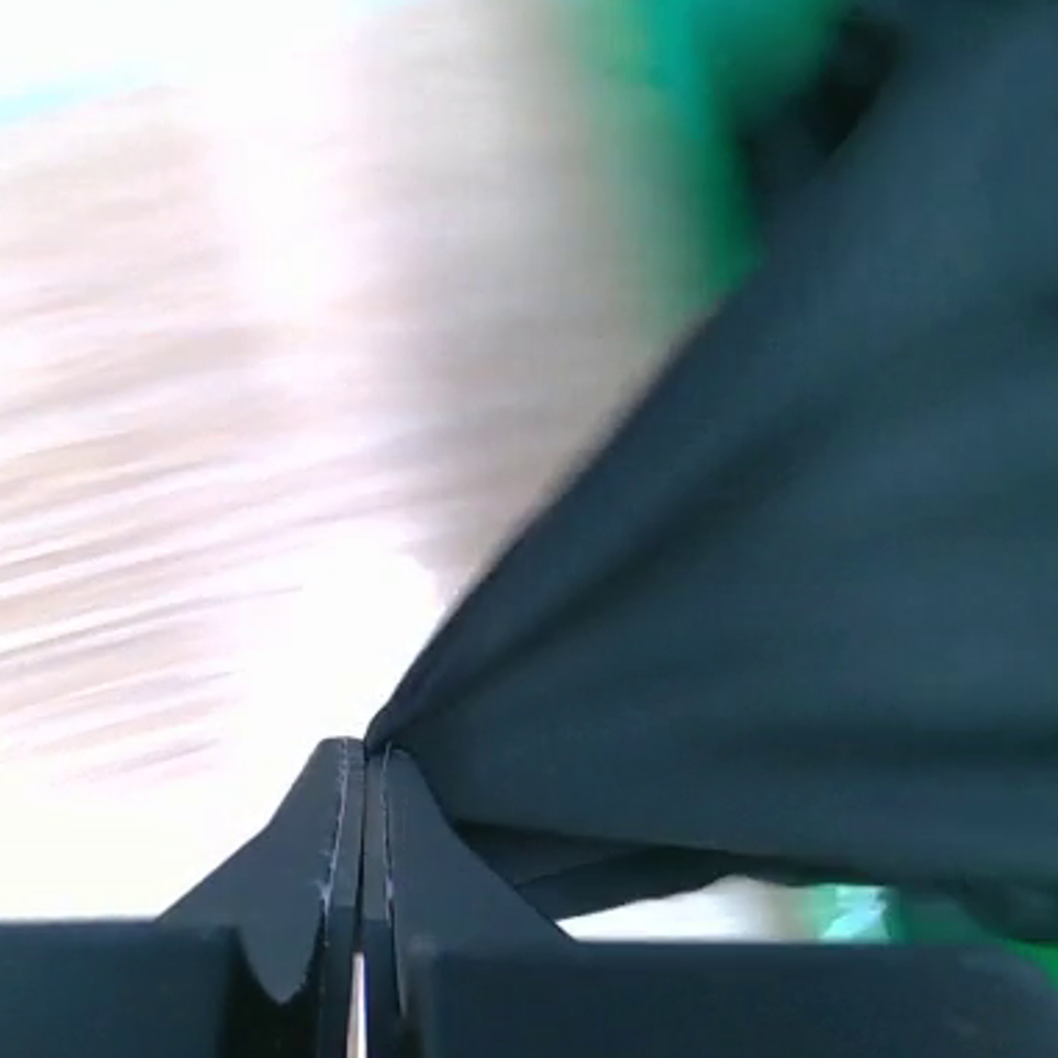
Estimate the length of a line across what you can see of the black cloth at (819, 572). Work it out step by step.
True span: about 23.3 cm
Opposite edges: (819, 73), (819, 881)
Apparent span = 881 - 73 = 808 px
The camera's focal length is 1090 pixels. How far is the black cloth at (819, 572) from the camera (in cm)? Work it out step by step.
Distance from the camera = focal length * true span / apparent span = 1090 * 23.3 / 808 = 31.4 cm
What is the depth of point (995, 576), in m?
0.300
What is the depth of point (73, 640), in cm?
37.1
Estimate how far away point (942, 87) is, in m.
0.285
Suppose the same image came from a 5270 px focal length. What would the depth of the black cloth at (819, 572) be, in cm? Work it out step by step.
Distance from the camera = focal length * true span / apparent span = 5270 * 23.3 / 808 = 152.0 cm
